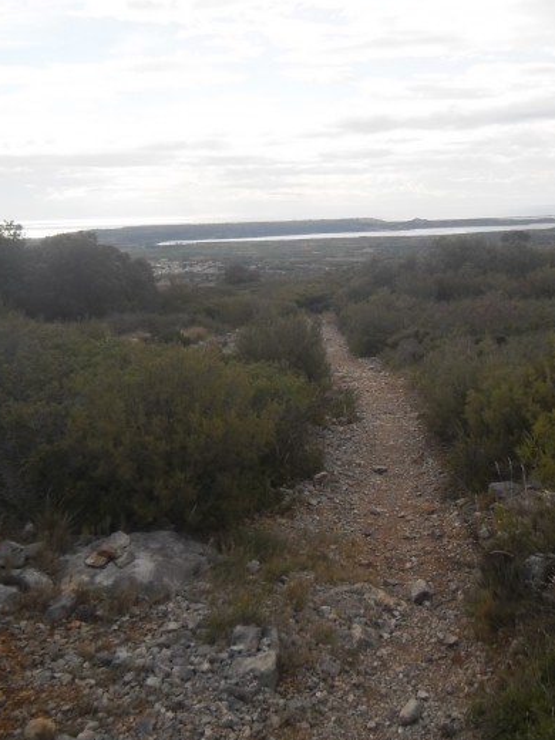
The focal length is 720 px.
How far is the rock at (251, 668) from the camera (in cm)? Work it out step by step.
Edge pixels: (229, 667), (278, 667)
Actual size ≈ 28.7 cm
Size in pixels = 278 - 229 = 49 px
Depth = focal length * actual size / size in pixels = 720 * 28.7 / 49 = 421.7 cm
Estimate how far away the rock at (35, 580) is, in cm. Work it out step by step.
Edge pixels: (17, 580), (52, 580)
Actual size ≈ 23.9 cm
Size in pixels = 52 - 17 = 35 px
Depth = focal length * actual size / size in pixels = 720 * 23.9 / 35 = 491.7 cm
